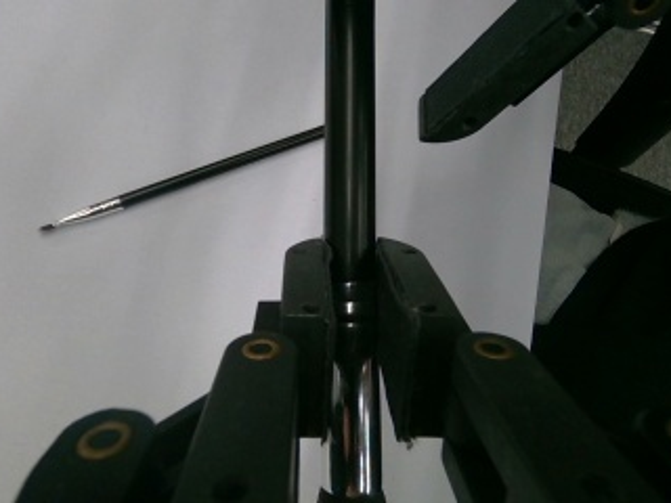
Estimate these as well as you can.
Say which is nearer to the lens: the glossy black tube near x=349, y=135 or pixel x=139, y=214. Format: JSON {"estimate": "glossy black tube near x=349, y=135"}
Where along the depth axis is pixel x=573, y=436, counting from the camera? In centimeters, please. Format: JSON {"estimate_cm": 5.5}
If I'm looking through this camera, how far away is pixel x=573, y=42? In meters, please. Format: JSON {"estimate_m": 0.098}
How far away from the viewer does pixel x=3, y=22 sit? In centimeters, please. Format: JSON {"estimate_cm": 21.4}
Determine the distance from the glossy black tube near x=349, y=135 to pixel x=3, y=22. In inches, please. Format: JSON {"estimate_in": 9.0}
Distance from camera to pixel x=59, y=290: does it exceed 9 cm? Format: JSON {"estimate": true}
